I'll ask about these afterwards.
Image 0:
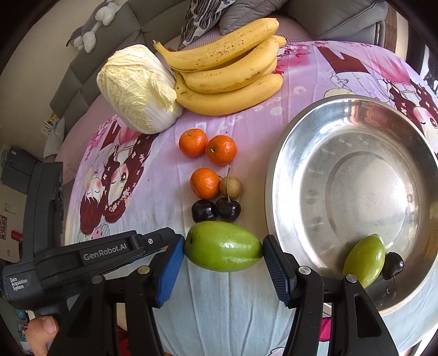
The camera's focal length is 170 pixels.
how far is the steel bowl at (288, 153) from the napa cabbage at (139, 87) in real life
0.204 m

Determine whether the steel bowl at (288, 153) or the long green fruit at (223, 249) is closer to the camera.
The long green fruit

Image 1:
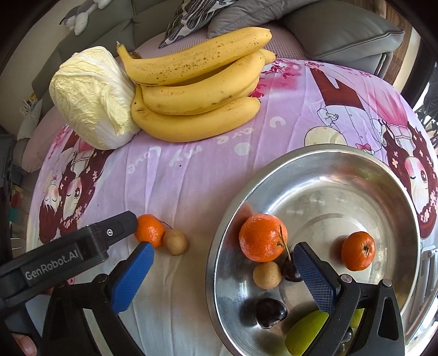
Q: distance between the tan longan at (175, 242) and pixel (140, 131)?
0.188 m

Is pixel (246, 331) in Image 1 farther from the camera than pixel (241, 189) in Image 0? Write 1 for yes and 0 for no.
0

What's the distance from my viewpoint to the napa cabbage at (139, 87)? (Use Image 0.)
0.173 m

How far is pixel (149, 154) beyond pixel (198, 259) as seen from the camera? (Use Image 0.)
0.174 m

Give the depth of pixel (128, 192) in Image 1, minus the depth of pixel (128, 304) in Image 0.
0.148 m

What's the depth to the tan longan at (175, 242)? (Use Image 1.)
0.148 m

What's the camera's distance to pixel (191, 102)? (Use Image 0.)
0.225 m

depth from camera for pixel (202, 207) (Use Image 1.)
0.172 m

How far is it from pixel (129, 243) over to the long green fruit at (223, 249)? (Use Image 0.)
0.065 m

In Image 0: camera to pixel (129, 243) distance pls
0.099 m

